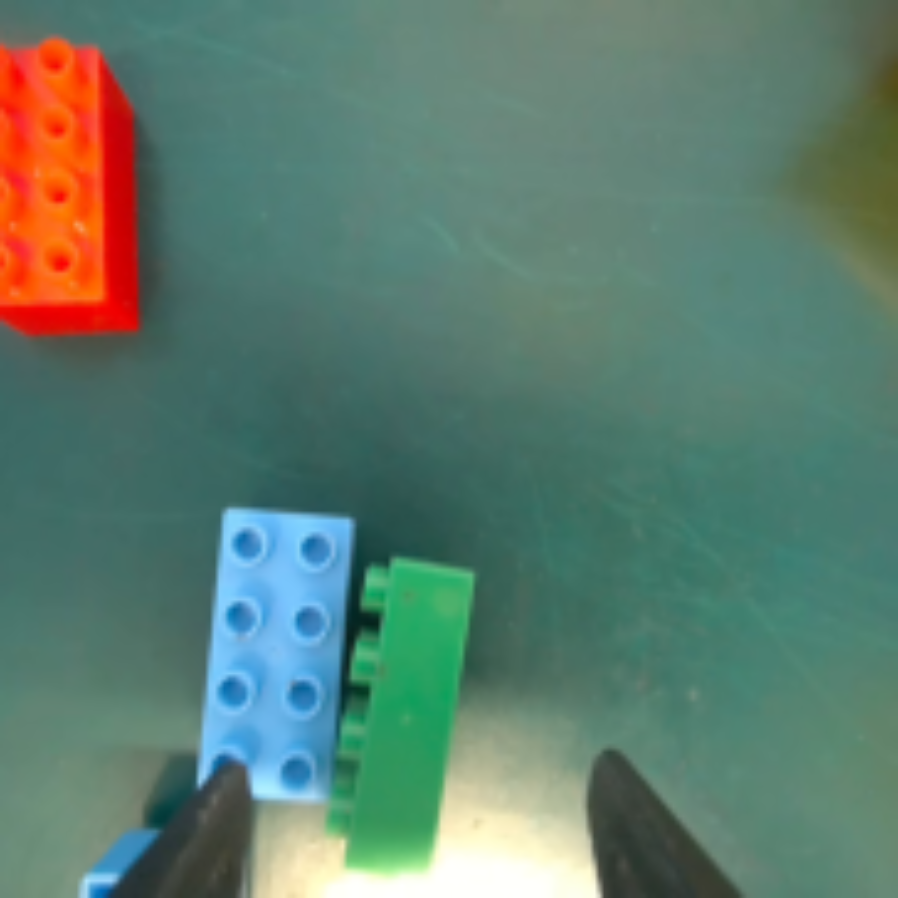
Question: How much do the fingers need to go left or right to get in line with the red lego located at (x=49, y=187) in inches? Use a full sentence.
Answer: In the left-right direction, the red lego located at (x=49, y=187) is displaced from the claw by 3.5 inches left.

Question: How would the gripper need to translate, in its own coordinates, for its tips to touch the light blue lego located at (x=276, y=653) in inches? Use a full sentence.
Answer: My fingers reach the light blue lego located at (x=276, y=653) once I move 1.3 inches left, 0.0 inches up and 1.3 inches forward.

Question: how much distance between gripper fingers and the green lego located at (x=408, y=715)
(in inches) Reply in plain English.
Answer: Distance from the fingertips to the green lego located at (x=408, y=715): 0.7 inches.

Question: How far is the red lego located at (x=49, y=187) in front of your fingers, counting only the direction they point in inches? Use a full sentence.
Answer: The along-axis distance from the fingertips to the red lego located at (x=49, y=187) works out to 3.3 inches.

